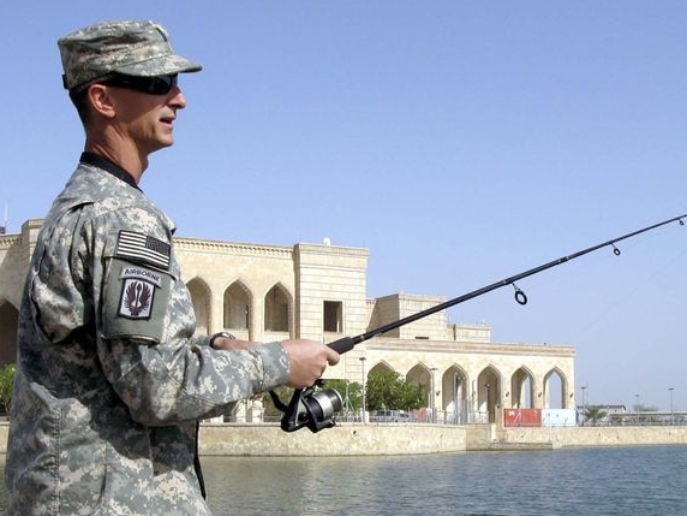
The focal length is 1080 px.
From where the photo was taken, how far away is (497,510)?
21808mm

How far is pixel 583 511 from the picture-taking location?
2259cm

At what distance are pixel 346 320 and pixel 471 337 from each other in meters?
24.1

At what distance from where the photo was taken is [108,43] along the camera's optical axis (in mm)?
2454

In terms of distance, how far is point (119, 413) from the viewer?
2259mm

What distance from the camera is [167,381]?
7.15ft

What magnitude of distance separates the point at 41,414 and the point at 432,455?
41.7 metres

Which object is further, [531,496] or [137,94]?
[531,496]

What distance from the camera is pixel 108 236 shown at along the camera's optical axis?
87.7 inches

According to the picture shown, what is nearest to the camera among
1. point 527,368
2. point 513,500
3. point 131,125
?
point 131,125

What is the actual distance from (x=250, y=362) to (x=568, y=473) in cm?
3427

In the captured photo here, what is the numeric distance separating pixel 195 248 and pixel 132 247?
147ft

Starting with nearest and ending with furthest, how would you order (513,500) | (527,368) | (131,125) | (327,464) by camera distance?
(131,125)
(513,500)
(327,464)
(527,368)

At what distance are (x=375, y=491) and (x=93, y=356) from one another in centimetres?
2259

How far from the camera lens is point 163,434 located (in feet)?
7.59

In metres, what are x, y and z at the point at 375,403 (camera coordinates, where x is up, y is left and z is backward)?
(-6.81, -1.49, -50.49)

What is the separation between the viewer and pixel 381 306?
66.4 meters

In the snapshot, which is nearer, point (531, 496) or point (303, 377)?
point (303, 377)

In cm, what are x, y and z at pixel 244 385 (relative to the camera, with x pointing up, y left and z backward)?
(-27, 21, -231)

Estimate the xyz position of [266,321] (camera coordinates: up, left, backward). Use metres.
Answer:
(-3.00, 3.65, -50.75)

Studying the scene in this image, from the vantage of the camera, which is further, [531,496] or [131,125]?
[531,496]

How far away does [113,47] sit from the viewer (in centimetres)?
246

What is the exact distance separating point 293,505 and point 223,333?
18238 mm
